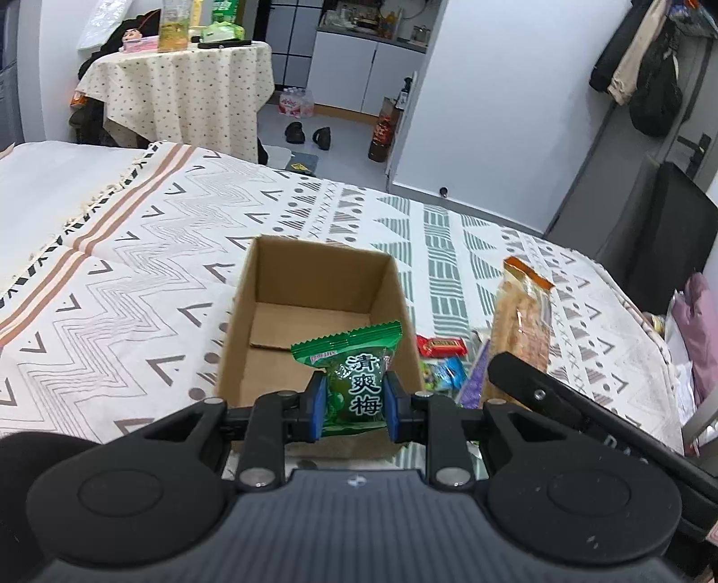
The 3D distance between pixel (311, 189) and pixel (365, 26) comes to 250.5 centimetres.
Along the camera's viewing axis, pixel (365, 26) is 209.2 centimetres out.
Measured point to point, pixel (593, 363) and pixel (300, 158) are 177.3 centimetres apart.
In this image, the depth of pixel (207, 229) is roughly 50.6 centimetres.
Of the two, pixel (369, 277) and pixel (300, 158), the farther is pixel (300, 158).
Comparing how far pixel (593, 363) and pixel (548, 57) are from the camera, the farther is pixel (548, 57).
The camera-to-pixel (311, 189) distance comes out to 65.7 centimetres.
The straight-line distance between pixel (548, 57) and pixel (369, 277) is 152.3 centimetres.
